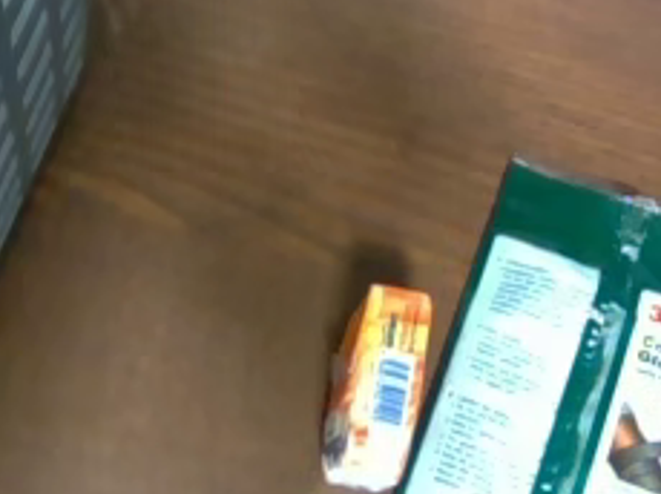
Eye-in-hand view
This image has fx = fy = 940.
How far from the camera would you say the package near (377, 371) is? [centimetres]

36.4

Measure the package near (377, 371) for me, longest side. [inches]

3.0

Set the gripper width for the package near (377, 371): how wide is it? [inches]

1.3

